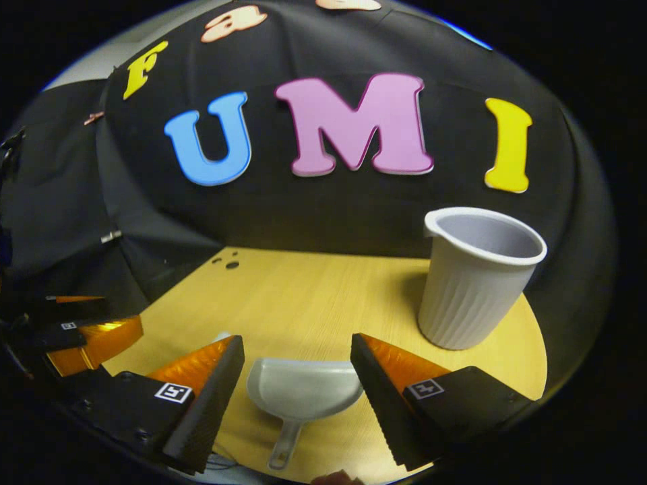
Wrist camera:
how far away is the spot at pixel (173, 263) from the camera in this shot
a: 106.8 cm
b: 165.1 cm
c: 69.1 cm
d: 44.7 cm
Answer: c
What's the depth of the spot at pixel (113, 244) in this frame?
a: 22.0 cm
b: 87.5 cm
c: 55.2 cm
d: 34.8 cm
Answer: c
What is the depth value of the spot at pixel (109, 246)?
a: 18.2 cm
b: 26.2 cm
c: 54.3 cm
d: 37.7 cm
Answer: c
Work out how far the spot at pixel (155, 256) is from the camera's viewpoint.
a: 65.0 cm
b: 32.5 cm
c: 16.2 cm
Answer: a
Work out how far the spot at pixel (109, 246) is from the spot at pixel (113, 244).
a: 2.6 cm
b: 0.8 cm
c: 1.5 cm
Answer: a
